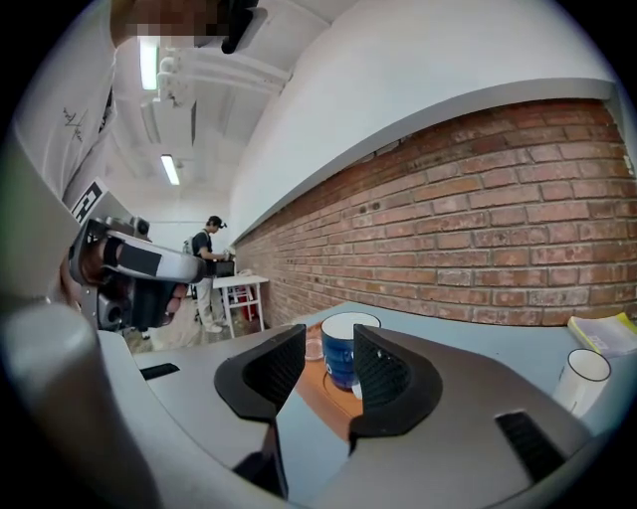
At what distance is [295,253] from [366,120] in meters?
0.932

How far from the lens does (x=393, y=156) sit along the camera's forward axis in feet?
1.678

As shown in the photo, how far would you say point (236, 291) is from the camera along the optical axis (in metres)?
1.511

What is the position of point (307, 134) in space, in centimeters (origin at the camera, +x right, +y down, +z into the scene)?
(-10.2, -68.6, 73.3)

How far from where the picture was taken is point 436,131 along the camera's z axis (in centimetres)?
36.8

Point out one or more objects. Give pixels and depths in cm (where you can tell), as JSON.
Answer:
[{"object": "blue mug", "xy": [342, 353], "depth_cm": 14.5}, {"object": "brick wall", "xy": [479, 250]}]

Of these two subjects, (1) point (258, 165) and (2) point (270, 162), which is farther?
(1) point (258, 165)

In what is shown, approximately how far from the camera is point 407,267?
0.509 m

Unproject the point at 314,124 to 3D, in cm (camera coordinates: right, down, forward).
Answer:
(-5.9, -71.2, 68.1)

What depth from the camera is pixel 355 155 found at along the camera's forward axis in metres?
0.563

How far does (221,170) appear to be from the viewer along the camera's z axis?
273.9 centimetres

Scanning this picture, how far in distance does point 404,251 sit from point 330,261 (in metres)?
0.411

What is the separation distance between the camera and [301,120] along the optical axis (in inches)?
30.77

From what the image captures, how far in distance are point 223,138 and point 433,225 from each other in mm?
3148

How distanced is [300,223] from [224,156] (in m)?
2.782

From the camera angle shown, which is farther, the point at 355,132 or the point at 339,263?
the point at 339,263

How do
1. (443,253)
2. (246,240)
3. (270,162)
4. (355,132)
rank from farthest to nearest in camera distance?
(246,240), (270,162), (355,132), (443,253)

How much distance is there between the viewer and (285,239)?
4.140 feet
